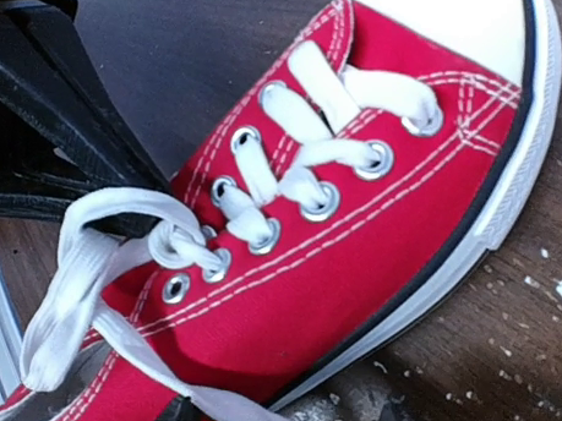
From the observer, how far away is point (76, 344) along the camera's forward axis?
0.098 m

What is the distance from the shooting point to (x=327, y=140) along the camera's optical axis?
0.339ft

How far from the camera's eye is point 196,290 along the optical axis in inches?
4.09

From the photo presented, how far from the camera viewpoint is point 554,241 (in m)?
0.106

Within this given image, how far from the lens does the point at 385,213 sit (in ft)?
0.301

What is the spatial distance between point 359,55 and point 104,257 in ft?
0.297

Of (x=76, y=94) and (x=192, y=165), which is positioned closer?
(x=76, y=94)

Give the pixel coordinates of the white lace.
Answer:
(85,256)

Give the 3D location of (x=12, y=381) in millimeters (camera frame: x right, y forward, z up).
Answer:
(-170, 212, -111)

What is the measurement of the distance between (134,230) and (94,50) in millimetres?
237

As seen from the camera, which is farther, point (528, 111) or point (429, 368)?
point (429, 368)

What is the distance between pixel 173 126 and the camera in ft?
0.664

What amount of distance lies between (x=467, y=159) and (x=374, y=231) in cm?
2.9

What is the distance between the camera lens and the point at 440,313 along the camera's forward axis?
118 millimetres

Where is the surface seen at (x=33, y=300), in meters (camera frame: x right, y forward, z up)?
(-0.153, 0.223, -0.057)

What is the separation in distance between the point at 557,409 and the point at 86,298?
0.439 ft

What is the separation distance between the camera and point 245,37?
0.198 m
